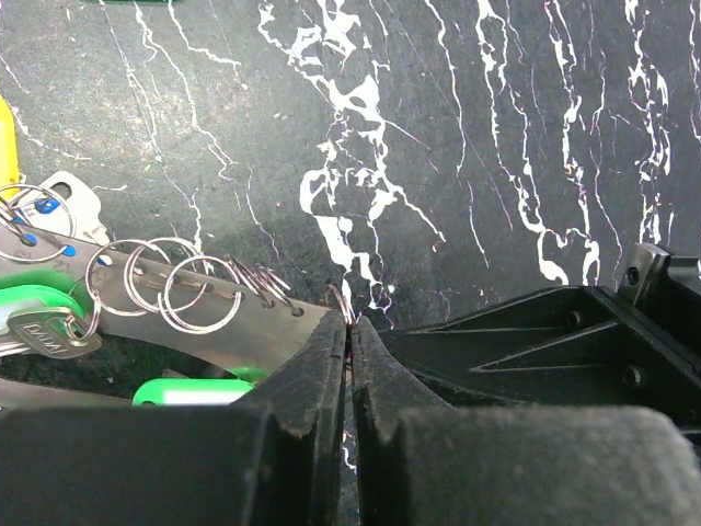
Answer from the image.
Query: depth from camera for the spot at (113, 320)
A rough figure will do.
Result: about 176 millimetres
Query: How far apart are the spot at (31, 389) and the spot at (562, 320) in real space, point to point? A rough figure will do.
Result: about 190 millimetres
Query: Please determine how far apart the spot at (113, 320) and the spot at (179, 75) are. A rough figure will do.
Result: about 98 millimetres
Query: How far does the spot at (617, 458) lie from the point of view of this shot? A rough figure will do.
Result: about 31 millimetres
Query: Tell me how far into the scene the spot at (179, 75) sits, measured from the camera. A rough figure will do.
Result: about 188 millimetres
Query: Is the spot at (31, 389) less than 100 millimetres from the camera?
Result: nope
